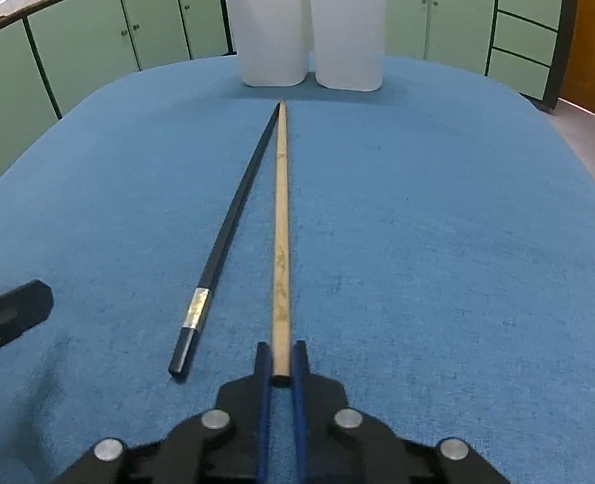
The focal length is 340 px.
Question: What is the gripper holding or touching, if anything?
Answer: The end of a light wooden stick

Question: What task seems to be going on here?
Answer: Picking up or placing chopsticks

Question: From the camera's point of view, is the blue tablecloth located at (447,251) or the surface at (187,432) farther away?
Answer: blue tablecloth located at (447,251)

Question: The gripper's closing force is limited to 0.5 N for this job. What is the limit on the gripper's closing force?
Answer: The closing force is limited to 0.5 N.

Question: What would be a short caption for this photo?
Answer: Two sticks on a blue surface

